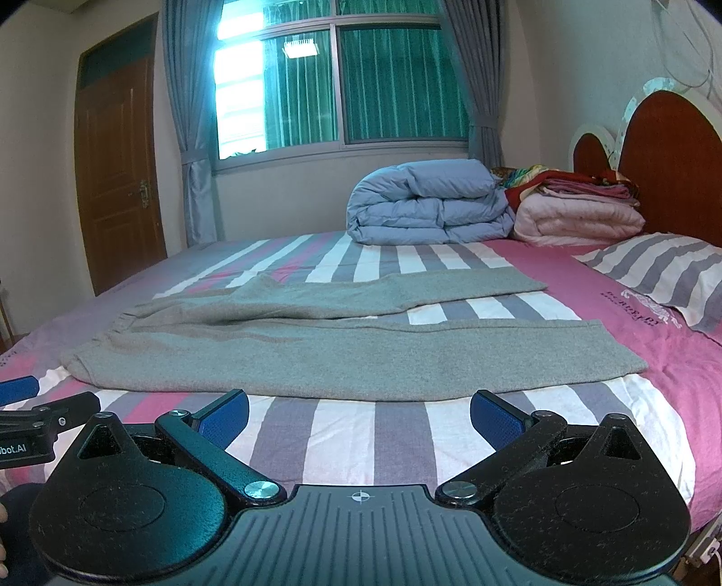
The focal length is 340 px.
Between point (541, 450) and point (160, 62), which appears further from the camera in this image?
point (160, 62)

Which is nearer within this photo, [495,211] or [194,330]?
[194,330]

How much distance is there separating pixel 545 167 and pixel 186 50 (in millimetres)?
2053

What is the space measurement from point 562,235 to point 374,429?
3.339 ft

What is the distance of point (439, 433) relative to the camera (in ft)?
0.852

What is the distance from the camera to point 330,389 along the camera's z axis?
33.1 cm

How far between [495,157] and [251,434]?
6.381 feet

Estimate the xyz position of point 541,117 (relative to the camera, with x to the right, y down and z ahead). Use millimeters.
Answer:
(1091, -1194, 1590)

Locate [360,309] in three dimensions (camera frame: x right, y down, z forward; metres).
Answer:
(-0.003, -0.006, 0.528)

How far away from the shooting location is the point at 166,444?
2.92 inches

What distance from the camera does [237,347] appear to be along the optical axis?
43.5 centimetres

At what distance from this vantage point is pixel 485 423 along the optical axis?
111 mm

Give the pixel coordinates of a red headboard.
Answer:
(668, 158)

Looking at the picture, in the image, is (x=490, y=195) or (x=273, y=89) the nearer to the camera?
(x=490, y=195)

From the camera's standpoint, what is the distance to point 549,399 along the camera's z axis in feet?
0.920

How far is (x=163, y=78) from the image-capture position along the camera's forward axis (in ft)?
4.977

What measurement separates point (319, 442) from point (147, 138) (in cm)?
232.2

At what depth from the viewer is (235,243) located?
1.436m
